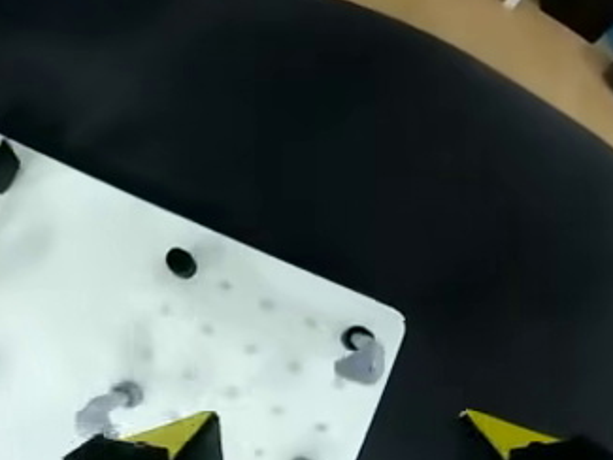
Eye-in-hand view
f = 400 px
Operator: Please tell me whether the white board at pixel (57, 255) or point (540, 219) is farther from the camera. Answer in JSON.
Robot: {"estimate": "point (540, 219)"}
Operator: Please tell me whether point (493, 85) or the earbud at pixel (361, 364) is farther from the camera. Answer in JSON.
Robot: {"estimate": "point (493, 85)"}
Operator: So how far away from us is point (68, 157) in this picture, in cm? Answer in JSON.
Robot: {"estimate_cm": 18.8}
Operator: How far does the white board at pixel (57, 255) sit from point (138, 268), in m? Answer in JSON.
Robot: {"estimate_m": 0.045}
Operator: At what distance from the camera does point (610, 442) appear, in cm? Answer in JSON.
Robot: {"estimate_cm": 16.4}
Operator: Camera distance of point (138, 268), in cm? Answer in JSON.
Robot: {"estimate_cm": 16.7}
